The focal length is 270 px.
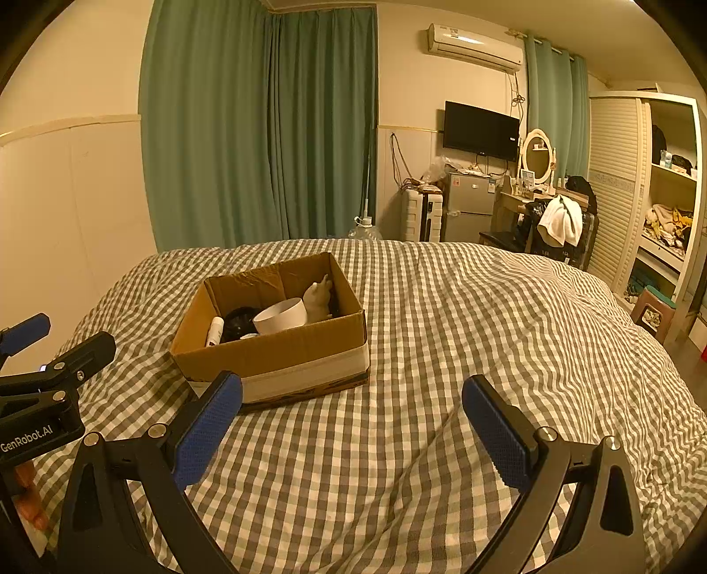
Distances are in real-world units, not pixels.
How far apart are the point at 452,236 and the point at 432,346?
185.5 centimetres

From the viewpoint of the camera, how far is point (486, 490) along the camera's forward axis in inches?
5.71

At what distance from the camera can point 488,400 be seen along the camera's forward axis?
0.086m

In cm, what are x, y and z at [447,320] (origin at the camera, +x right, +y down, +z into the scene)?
(14.8, 3.9, 40.0)

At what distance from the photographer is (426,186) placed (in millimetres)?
1889

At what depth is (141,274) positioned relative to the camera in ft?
1.731

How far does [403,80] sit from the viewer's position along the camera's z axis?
1.705 meters

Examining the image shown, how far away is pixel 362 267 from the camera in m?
0.576

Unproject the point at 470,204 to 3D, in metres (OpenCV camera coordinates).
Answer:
(0.921, -0.710, 1.875)

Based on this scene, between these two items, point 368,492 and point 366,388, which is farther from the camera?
point 366,388

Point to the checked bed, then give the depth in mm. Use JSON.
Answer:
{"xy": [442, 353], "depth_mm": 346}

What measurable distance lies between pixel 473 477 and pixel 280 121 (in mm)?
2323

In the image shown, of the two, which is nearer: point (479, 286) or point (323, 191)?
point (479, 286)

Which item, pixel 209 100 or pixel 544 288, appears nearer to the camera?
pixel 544 288

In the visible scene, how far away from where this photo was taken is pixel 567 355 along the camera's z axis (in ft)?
0.890

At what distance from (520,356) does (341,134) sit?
211.5cm

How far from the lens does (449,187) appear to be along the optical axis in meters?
1.844

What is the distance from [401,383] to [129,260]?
0.891 m
